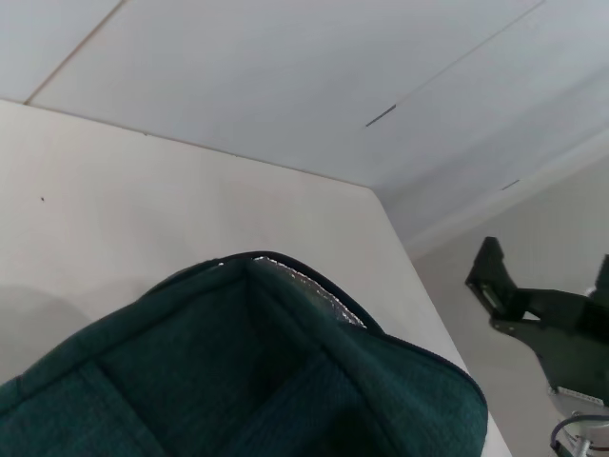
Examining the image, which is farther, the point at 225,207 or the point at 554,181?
the point at 554,181

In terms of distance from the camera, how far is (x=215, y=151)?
1.977ft

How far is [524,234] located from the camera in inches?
65.16

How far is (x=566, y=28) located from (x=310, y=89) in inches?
12.91

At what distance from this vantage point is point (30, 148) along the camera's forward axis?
0.408m

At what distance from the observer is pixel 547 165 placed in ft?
4.352

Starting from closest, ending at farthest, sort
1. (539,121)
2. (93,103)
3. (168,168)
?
(93,103)
(168,168)
(539,121)

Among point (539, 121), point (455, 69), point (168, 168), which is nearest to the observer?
point (168, 168)

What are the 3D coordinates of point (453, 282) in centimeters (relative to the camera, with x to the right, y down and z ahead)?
(46.9, 15.4, 176.3)

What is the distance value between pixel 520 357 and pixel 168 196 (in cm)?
146.3

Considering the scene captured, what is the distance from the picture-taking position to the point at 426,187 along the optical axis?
1079mm

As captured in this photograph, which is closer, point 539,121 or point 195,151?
point 195,151

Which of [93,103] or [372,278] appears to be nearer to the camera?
[93,103]

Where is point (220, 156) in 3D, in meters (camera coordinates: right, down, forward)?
(-0.082, -0.078, 0.606)

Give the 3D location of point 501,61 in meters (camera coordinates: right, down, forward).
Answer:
(0.238, -0.199, 0.684)

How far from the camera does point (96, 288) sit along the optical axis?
39.4 cm

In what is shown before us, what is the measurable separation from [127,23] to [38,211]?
0.138 m

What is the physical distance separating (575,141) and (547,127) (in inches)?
9.27

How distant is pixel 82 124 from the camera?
0.462 metres

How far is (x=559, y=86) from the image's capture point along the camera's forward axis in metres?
0.852

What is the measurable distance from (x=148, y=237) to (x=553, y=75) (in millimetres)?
620

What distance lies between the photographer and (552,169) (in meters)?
1.412

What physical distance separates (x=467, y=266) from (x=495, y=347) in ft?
0.821
